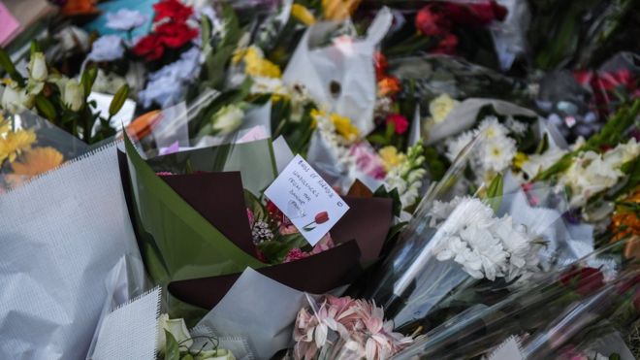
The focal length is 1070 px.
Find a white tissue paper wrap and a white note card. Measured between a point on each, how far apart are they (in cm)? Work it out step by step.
White tissue paper wrap: at (340, 70), depth ~ 194.0 cm
White note card: at (306, 200), depth ~ 127.2 cm
Offset in the image plane ~ 22.8 cm
Depth offset = 194.0 - 127.2 = 66.8 cm
Straight-line distance = sqrt(offset in the image plane**2 + depth offset**2) = sqrt(22.8**2 + 66.8**2) = 70.6 cm
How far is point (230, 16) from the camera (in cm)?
198.7
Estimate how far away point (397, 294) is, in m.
1.275
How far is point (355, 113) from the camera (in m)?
1.935
